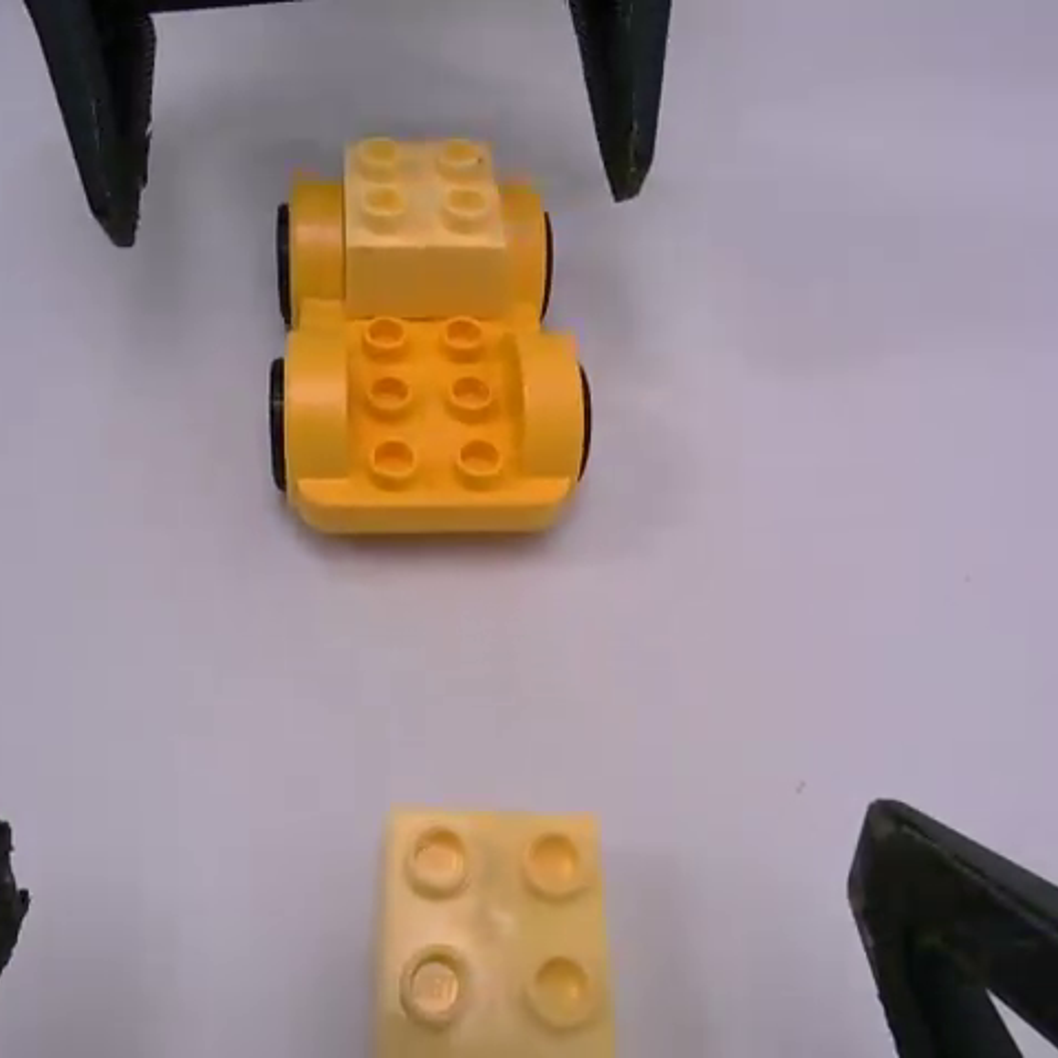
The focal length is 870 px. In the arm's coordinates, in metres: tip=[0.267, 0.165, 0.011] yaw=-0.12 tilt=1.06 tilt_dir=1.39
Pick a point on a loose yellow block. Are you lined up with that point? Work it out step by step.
Loose yellow block: pixel (492, 940)
Going straight down, the gripper lands at: (414, 912)
Gap right in the image ≈ 0.011 m
Gap up in the image ≈ -0.004 m
Image right, in the arm's axes = (cos(yaw), sin(yaw)) = (cos(-0.12), sin(-0.12)) = (0.993, -0.120)
Image up, in the arm's axes = (-sin(yaw), cos(yaw)) = (0.120, 0.993)
Move = gap right * image right + gap up * image up = 0.011 * (0.993, -0.120) + (-0.004) * (0.120, 0.993) = (0.010, -0.005) m
Target = tip + move = (0.267, 0.165) + (0.010, -0.005) = (0.277, 0.160) m
Distance to move = sqrt(0.010^2 + (-0.005)^2) = 0.011 m
Lined up (within 0.02 m)? 0.011 < 0.02, so yes
